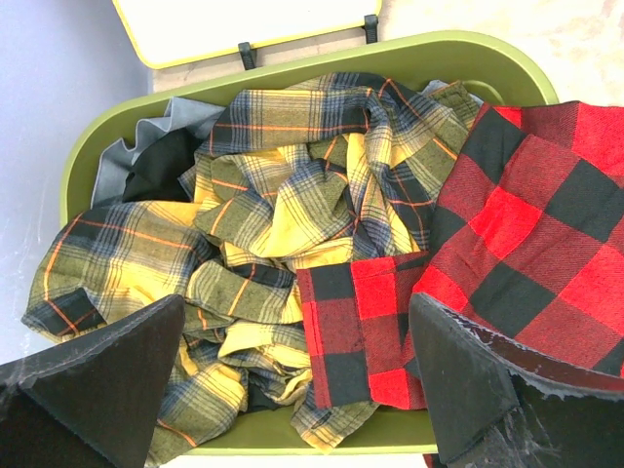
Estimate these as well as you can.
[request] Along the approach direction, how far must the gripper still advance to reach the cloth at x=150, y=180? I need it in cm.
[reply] 16.6 centimeters
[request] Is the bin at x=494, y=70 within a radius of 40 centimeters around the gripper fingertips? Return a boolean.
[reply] true
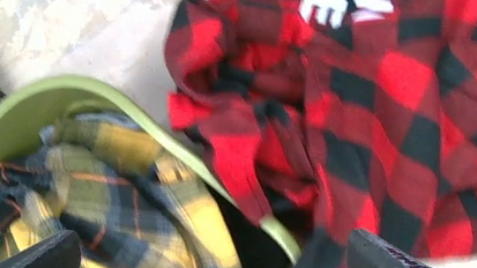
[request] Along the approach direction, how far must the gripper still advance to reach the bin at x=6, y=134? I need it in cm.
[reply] 16.0 centimeters
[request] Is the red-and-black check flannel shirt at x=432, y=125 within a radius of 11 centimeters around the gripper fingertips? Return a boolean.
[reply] false
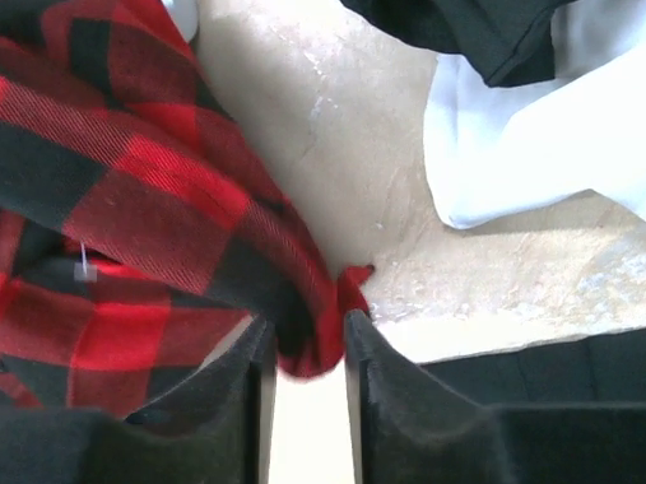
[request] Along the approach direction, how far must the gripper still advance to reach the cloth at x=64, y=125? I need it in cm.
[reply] 5.2 centimeters
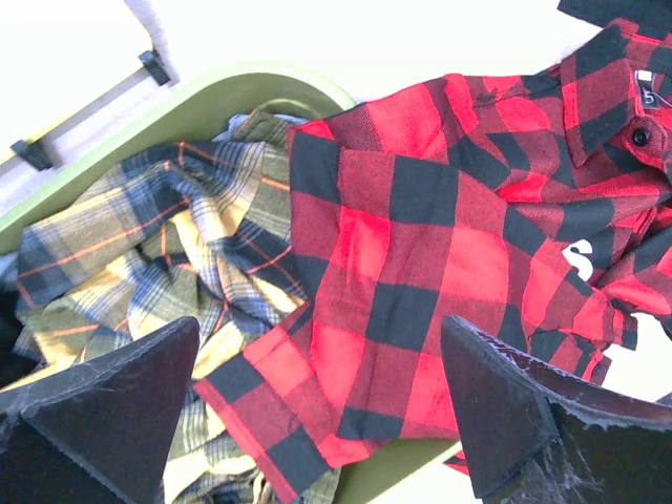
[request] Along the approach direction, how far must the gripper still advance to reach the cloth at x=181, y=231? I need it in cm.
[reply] 11.1 centimeters
